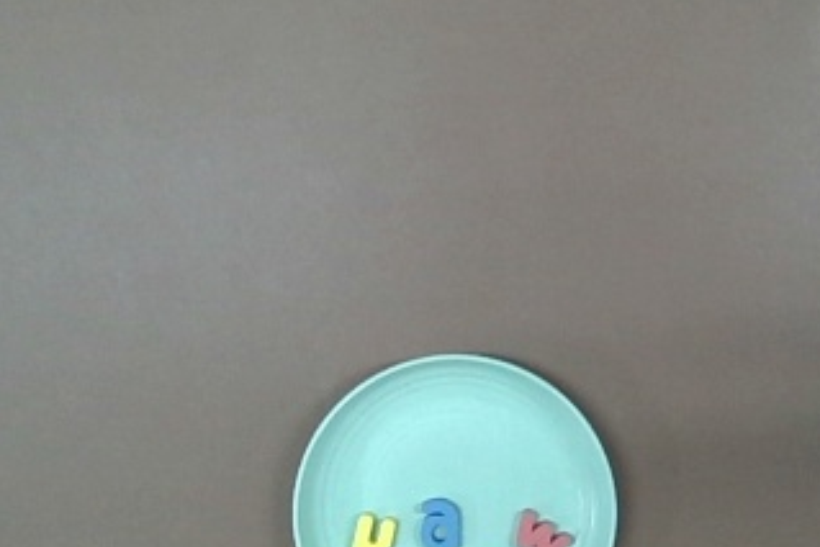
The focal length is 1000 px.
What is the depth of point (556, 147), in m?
0.636
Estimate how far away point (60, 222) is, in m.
0.622
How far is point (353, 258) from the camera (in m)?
0.632
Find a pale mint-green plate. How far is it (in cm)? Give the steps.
Location: (481, 435)
Edges: (294, 513), (615, 513)
Size in pixels = 615 − 294 = 321 px
Actual size ≈ 20.1 cm
Depth = focal length × actual size / size in pixels = 1000 × 20.1 / 321 = 62.6 cm
